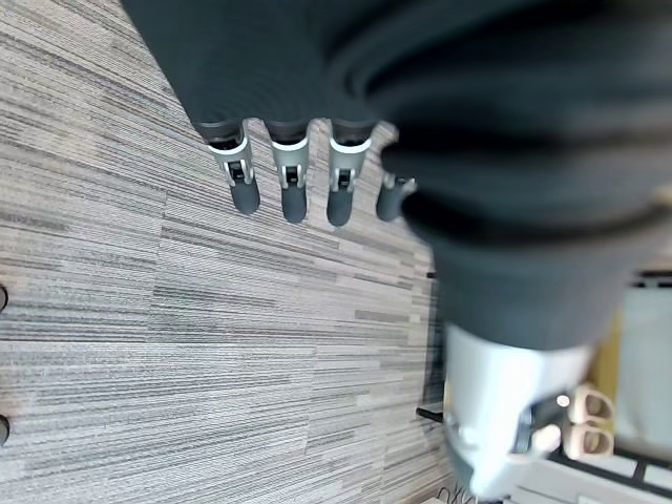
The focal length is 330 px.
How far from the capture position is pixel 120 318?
22.64 inches

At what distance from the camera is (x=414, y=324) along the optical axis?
49.88 inches

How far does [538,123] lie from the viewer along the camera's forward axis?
0.044 metres

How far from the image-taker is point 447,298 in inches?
3.20

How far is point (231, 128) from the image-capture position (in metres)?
0.107

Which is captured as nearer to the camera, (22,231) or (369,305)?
(22,231)

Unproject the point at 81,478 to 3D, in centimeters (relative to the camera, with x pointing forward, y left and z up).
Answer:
(54.5, 43.9, -34.5)

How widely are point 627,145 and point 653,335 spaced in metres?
1.373

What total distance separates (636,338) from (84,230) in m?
1.489

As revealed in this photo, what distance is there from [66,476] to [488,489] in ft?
2.261

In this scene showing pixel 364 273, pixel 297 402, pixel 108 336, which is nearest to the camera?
pixel 108 336

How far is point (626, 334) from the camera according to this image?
1070mm

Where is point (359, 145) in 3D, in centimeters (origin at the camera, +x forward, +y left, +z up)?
(12.2, -0.6, 4.8)

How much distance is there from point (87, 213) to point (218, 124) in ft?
1.893

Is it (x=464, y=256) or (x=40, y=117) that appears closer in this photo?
(x=464, y=256)

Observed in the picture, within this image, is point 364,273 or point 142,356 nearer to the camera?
point 142,356

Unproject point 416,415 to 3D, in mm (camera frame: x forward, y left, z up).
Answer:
(1309, -293, -571)

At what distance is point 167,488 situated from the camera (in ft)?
2.131

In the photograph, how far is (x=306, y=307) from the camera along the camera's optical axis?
34.39 inches

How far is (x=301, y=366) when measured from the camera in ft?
2.875

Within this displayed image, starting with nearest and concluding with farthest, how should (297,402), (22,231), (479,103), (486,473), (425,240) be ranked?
1. (479,103)
2. (425,240)
3. (486,473)
4. (22,231)
5. (297,402)

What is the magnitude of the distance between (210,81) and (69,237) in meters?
0.597

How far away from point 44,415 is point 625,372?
58.88 inches
